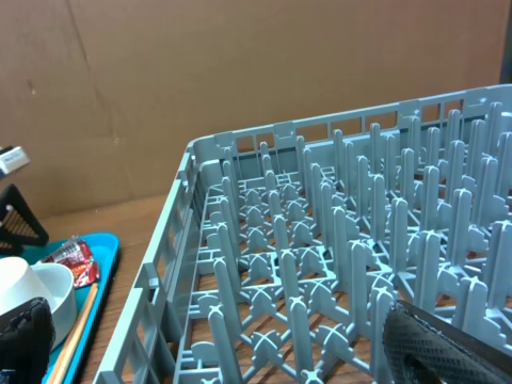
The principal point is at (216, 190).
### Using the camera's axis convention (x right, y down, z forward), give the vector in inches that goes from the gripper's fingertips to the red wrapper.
-6.8, 1.7, 12.7

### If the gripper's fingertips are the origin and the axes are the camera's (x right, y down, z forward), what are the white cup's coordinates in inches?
-7.6, 2.0, 8.7

